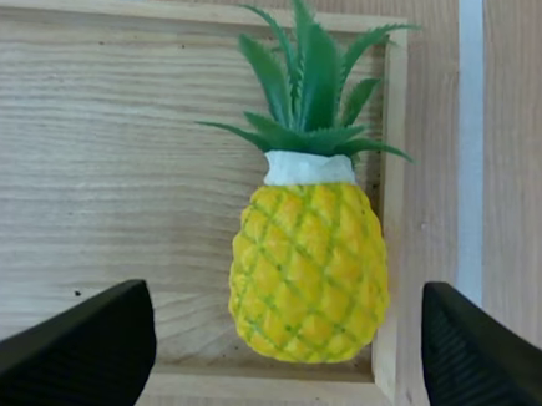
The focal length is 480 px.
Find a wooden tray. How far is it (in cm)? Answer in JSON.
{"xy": [85, 183], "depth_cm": 20.8}
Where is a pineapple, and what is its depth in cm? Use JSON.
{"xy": [309, 280], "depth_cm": 15.2}
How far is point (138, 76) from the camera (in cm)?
21.4
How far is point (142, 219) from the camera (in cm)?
20.8
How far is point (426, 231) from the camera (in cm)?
22.2
